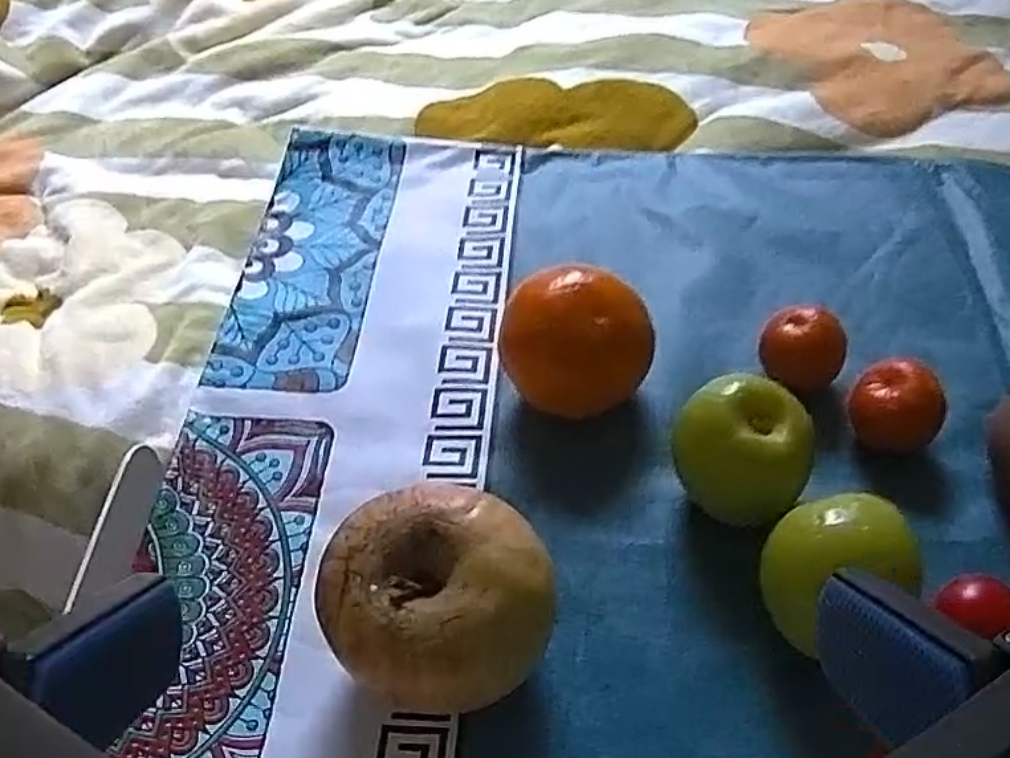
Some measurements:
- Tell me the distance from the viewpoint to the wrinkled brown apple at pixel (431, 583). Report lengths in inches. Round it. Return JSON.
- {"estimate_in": 11}
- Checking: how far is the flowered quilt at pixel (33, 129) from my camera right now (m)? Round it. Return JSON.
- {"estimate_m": 0.98}
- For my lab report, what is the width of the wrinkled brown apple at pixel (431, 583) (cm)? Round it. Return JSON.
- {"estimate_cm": 7}
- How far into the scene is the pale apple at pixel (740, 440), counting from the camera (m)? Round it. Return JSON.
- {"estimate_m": 0.33}
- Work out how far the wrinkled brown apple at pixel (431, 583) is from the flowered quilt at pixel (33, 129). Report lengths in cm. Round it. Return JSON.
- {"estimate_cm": 90}
